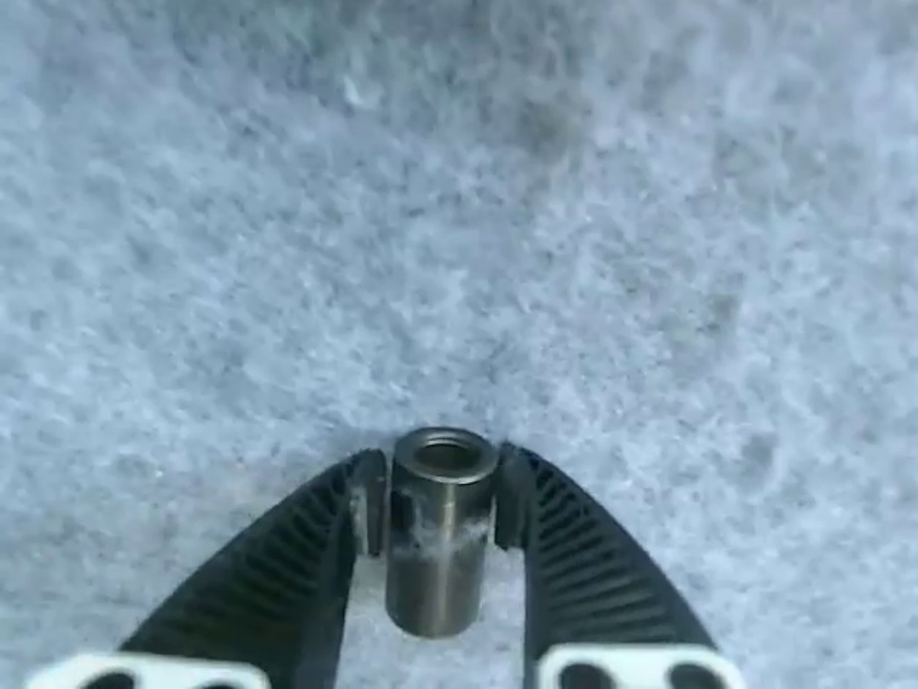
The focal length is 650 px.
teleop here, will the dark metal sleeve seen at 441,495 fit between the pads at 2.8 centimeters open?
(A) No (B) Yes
B
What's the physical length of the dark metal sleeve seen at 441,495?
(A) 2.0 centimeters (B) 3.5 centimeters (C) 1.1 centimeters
B
